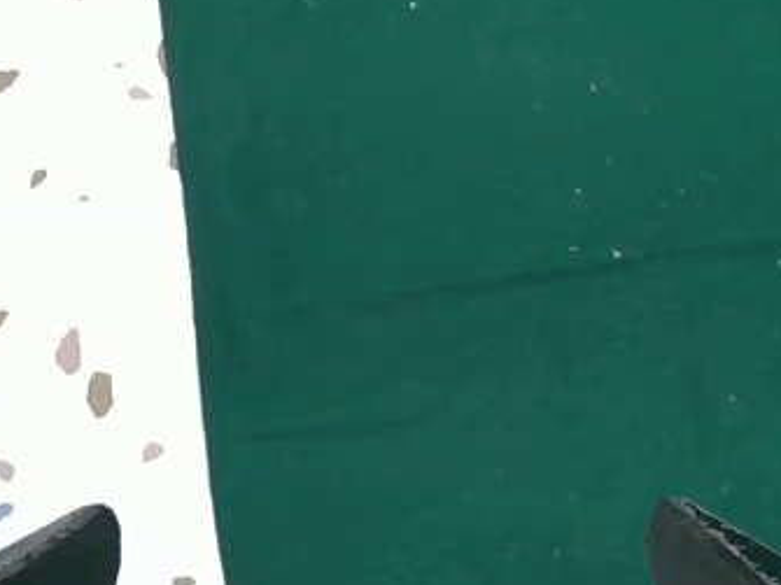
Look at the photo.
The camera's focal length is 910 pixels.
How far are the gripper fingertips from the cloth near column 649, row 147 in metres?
0.277
